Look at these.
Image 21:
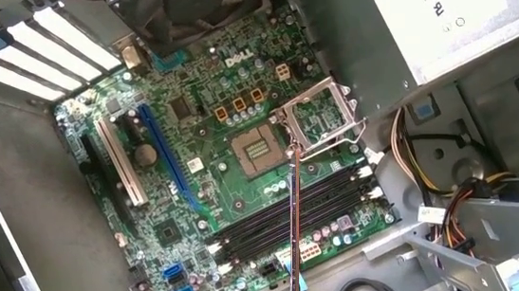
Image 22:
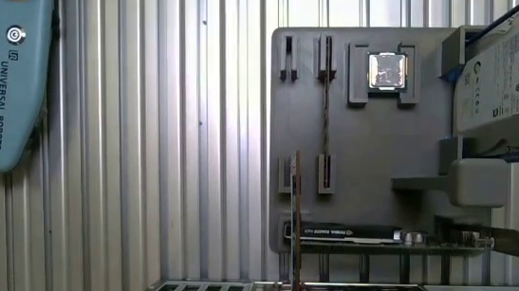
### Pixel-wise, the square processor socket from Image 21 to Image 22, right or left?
right

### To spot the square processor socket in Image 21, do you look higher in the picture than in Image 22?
no

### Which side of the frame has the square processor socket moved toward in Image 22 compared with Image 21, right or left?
right

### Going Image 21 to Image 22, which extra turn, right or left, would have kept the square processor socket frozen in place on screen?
right

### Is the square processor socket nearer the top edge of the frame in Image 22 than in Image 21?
yes

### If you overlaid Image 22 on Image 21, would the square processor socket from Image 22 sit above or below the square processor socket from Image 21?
above

